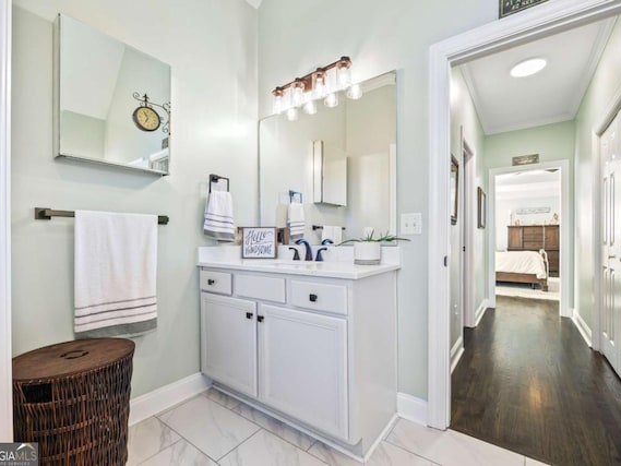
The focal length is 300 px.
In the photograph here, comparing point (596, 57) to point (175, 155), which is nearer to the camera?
point (175, 155)

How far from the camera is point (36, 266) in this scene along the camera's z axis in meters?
1.39

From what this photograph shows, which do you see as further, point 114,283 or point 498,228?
point 498,228

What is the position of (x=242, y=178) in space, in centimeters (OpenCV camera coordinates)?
(-50, -41, 228)

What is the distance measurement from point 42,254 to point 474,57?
2.28 m

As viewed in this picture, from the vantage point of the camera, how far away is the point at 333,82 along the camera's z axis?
1957 millimetres

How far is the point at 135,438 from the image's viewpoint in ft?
5.01

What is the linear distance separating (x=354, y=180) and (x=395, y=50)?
2.54 ft

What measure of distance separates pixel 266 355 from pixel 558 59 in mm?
3499

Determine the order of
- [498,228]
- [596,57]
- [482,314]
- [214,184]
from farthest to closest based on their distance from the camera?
1. [498,228]
2. [482,314]
3. [596,57]
4. [214,184]

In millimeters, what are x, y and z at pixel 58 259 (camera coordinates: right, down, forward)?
(-1184, 123, 1455)

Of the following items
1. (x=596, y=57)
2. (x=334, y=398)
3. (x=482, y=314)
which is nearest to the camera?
(x=334, y=398)

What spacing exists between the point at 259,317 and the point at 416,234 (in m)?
0.96

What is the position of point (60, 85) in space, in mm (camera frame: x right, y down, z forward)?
(-1153, -681, 1428)

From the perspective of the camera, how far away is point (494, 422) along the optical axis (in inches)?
63.5

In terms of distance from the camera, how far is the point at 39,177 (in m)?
1.40

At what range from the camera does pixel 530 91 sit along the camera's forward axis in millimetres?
3271

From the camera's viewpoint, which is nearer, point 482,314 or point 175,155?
point 175,155

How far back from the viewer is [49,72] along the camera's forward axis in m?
1.43

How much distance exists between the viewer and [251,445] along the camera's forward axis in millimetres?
1448

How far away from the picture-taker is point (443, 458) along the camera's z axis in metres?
1.35

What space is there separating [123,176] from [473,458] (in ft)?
7.26

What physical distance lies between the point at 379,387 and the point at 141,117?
1913 millimetres
